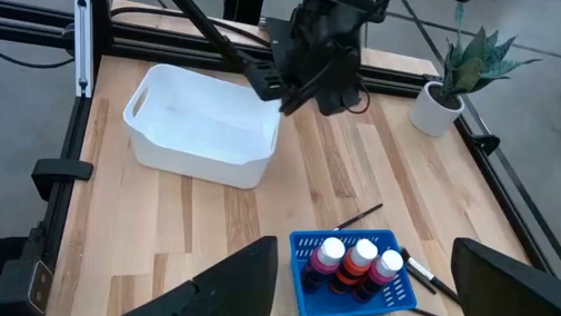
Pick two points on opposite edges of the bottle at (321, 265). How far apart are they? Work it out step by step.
Physical size ~ 3.4 cm
Edges: (310, 256), (332, 274)
Size in the image = sqrt((332 - 310)**2 + (274 - 256)**2) = 28 px
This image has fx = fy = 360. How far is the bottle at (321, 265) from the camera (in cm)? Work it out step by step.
Depth = focal length * physical size / size in the image = 360 * 3.4 / 28 = 43.7 cm
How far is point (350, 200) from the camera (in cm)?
60.4
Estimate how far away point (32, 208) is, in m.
1.261
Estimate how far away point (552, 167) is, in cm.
264.1
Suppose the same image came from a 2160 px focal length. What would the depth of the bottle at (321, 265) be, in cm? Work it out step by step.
Depth = focal length * physical size / size in the image = 2160 * 3.4 / 28 = 262.3 cm
